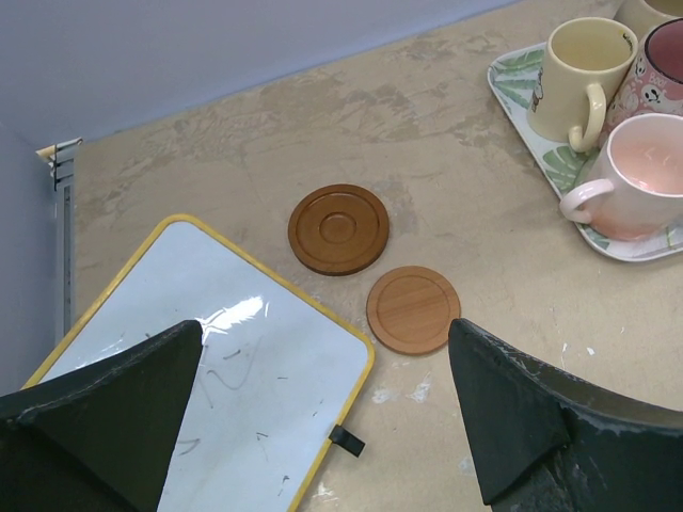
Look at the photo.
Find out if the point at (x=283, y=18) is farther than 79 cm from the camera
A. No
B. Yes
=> A.
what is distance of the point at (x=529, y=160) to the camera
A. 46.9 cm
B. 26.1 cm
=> A.
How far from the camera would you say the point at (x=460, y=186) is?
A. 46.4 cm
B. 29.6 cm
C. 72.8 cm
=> A.
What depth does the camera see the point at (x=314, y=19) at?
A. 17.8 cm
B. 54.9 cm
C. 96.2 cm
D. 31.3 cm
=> B.
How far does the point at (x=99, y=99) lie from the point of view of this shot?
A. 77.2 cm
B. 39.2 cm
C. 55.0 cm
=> C.
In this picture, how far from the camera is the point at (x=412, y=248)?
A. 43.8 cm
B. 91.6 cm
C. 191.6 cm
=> A.
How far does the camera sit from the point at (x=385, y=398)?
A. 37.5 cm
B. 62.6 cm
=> A.
